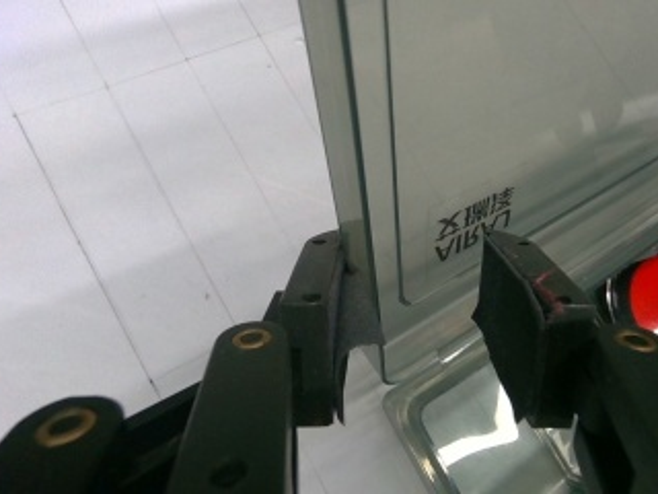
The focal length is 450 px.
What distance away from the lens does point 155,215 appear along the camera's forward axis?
16.1cm

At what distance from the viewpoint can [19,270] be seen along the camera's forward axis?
0.15 meters

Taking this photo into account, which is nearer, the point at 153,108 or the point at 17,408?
the point at 17,408

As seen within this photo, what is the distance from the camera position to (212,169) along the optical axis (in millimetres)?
168

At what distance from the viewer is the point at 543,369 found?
0.07m

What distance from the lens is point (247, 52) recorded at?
182 mm

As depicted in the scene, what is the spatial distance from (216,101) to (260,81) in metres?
0.02

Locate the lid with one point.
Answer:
(554, 124)

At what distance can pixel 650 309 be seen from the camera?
16.4 cm

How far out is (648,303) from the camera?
16.5cm

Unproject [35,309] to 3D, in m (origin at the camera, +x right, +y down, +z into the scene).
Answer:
(-0.091, 0.020, 0.148)

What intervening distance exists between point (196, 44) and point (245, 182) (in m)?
0.06

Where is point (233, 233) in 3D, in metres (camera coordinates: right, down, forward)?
(-0.033, -0.005, 0.163)

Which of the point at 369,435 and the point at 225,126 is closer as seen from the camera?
the point at 369,435

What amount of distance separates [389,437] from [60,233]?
0.13m

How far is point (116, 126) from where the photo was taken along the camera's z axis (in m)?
0.17

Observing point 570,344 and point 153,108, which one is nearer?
point 570,344

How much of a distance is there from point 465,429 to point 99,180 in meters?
0.15
